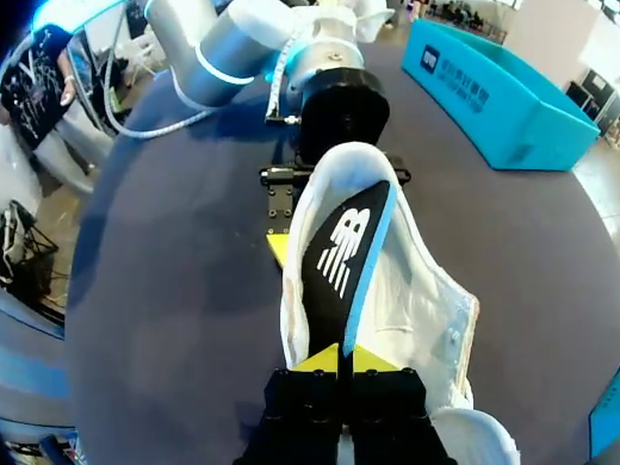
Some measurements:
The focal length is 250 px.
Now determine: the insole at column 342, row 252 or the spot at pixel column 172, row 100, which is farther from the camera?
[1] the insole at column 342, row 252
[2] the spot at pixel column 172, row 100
2

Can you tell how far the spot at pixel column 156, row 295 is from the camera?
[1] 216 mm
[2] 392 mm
1

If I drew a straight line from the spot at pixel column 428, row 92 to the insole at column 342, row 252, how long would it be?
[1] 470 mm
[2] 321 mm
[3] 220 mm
1

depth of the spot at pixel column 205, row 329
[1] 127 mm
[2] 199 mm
2

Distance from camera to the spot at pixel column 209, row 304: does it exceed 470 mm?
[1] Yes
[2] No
2

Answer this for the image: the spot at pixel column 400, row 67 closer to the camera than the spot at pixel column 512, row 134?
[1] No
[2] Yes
1

